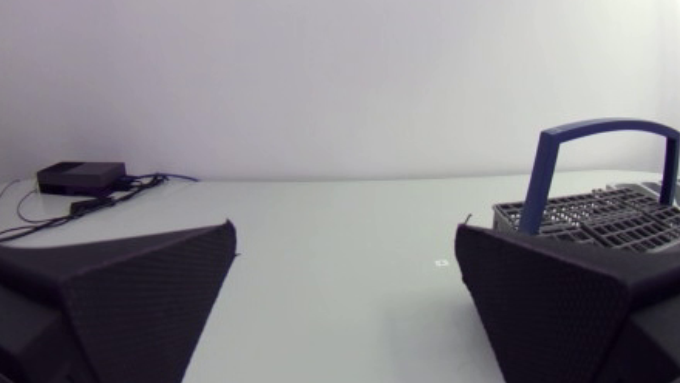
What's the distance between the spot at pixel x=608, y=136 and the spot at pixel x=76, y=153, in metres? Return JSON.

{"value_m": 1.531}

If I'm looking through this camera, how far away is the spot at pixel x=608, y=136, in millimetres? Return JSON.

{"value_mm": 801}

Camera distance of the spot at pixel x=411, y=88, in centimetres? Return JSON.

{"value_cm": 74.8}

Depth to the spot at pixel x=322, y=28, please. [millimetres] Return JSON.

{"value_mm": 696}

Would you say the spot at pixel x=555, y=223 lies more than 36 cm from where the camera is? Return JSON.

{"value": false}

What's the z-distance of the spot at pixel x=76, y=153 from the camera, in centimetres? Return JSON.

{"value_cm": 78.3}

